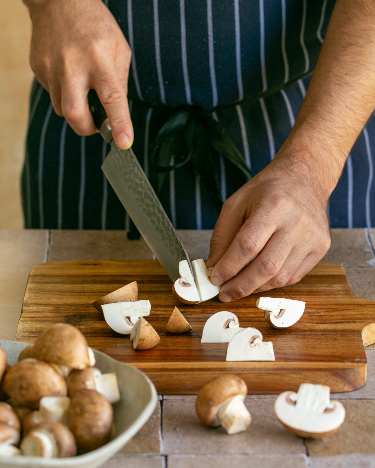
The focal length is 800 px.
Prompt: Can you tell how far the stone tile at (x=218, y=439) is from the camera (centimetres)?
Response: 57.9

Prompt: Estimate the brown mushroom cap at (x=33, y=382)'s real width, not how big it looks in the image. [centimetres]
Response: 4.2

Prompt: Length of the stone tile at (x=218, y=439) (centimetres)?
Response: 10.3

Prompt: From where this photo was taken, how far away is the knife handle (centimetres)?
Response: 78.7

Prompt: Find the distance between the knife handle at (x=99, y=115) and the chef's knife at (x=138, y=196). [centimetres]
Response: 9.0

